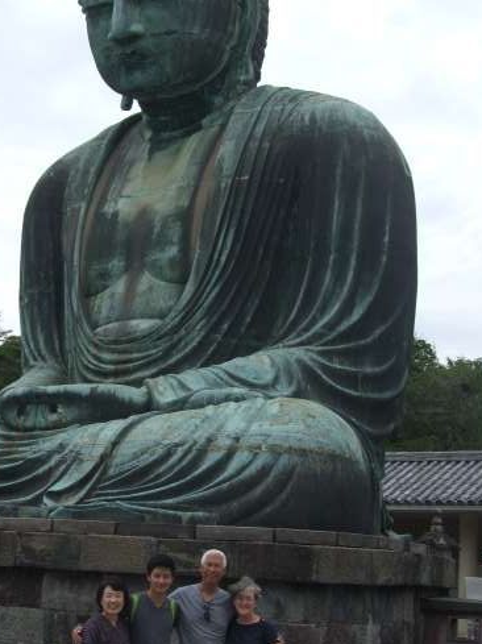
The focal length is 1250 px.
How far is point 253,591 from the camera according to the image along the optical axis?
207 inches

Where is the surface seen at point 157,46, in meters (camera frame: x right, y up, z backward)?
(-0.65, 2.15, -9.86)

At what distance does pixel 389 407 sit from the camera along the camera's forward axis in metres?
9.15

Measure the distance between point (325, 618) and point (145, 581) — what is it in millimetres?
1108

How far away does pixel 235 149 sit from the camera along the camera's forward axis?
949 centimetres

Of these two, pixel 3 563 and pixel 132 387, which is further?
pixel 132 387

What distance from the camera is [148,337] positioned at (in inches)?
361

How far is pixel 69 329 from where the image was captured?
998 cm

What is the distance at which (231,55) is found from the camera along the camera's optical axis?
402 inches

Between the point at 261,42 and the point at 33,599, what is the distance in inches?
212

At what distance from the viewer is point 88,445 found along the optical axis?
7897mm

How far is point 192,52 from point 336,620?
188 inches

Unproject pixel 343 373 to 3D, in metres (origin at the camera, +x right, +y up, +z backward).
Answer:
(0.72, -0.36, -8.83)

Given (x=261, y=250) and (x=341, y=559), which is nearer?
(x=341, y=559)

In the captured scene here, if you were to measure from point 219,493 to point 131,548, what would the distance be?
76 centimetres

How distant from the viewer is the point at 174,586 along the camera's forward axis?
6971mm

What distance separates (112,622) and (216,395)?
3.19 m

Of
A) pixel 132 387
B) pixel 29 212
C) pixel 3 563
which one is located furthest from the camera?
pixel 29 212

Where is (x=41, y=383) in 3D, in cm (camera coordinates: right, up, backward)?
(-156, -48, -972)

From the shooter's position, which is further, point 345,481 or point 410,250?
point 410,250

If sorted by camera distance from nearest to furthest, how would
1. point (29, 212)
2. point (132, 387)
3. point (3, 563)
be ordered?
point (3, 563)
point (132, 387)
point (29, 212)

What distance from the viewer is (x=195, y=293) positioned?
9.17 m

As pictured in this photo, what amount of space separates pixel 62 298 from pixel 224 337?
2.12 metres
